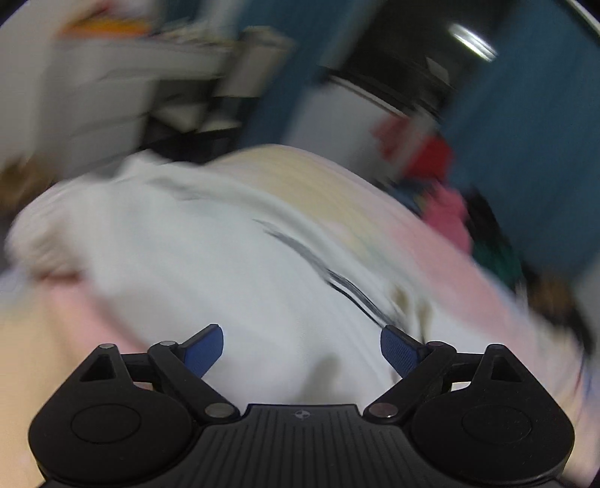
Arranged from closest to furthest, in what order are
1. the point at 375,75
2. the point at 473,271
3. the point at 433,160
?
the point at 473,271, the point at 433,160, the point at 375,75

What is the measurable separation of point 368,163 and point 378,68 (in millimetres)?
695

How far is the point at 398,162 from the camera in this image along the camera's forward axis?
135.1 cm

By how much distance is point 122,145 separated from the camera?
955mm

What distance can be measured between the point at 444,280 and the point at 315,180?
340mm

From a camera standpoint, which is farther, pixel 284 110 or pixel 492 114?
pixel 284 110

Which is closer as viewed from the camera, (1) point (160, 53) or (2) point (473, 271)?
(2) point (473, 271)

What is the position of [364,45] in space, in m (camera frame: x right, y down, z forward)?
(0.397, -1.489, 1.470)

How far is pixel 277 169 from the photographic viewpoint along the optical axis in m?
0.54

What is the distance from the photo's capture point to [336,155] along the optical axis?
1823 millimetres

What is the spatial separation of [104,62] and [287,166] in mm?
843

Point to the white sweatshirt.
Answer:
[210,263]

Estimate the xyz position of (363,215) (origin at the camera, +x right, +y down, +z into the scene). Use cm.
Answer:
(11.4, -9.7, 55.1)

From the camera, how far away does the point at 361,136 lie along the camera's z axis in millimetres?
1707

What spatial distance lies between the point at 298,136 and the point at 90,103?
1.42 metres

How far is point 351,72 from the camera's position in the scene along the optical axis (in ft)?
5.20

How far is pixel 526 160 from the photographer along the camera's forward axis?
131.8 cm

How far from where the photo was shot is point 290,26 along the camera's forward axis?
4.493 ft
